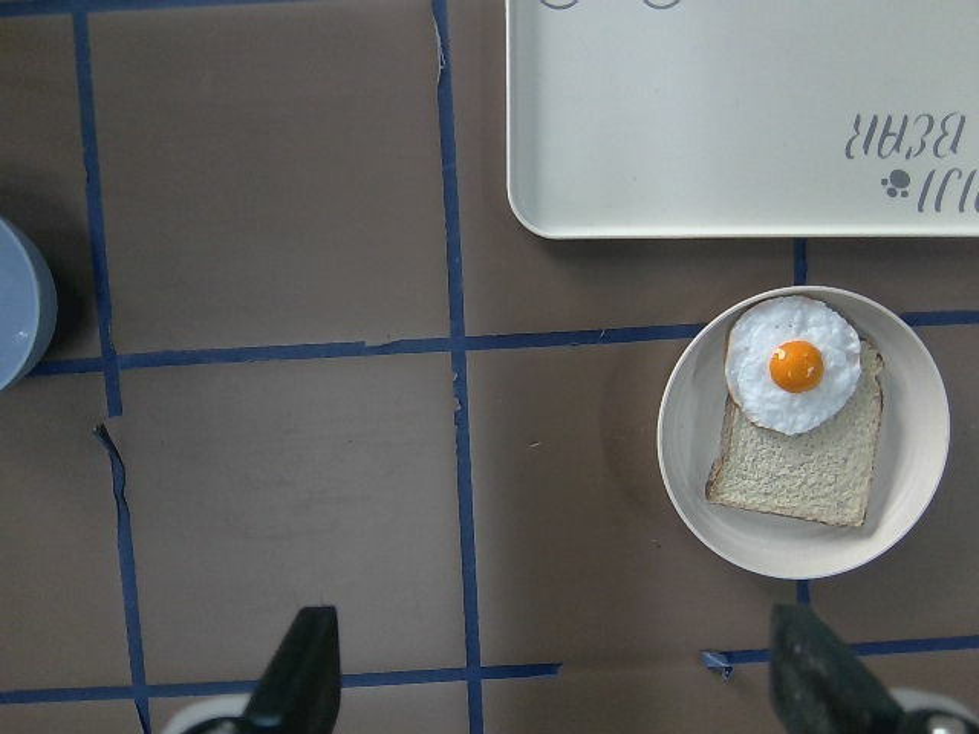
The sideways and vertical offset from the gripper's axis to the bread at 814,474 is 20.8 centimeters to the right and 4.9 centimeters down.
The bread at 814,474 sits 38.6 centimeters from the gripper's fingertips.
